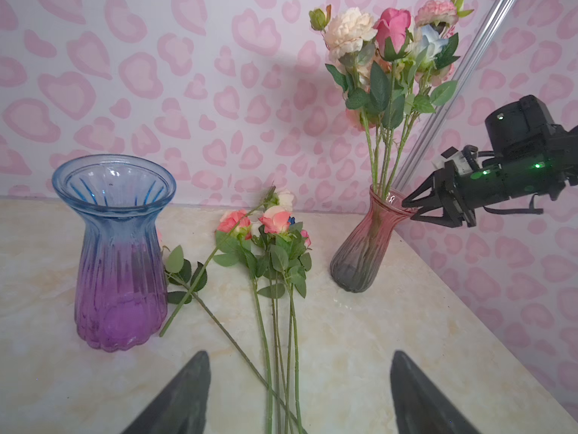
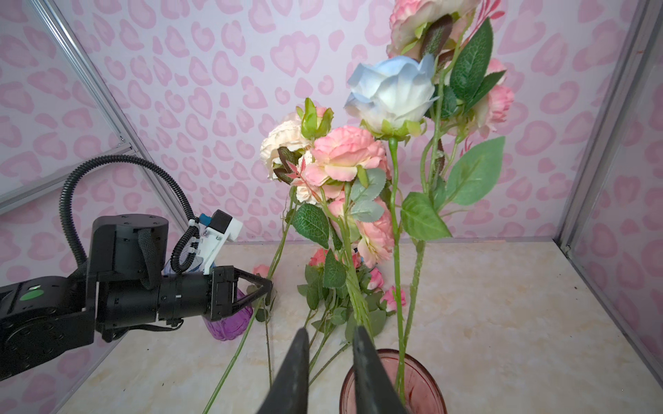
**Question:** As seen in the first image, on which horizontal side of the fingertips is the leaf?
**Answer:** Left

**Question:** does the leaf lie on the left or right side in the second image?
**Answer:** Right

